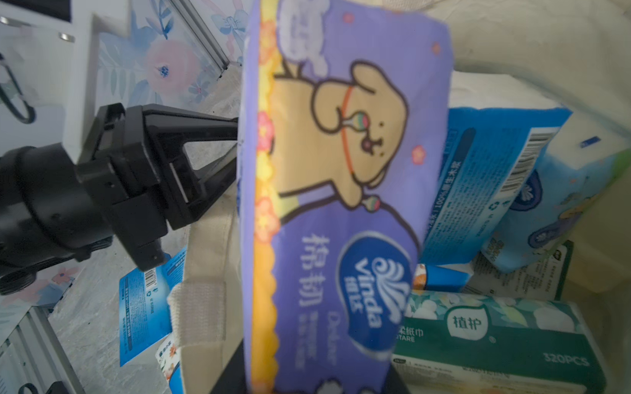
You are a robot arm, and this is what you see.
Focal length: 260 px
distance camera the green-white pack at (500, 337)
About 0.189m.

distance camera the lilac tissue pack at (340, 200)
About 0.053m.

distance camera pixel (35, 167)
About 0.134m.

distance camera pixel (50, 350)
About 0.514m.

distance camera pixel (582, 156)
About 0.163m.

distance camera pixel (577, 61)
About 0.170m.

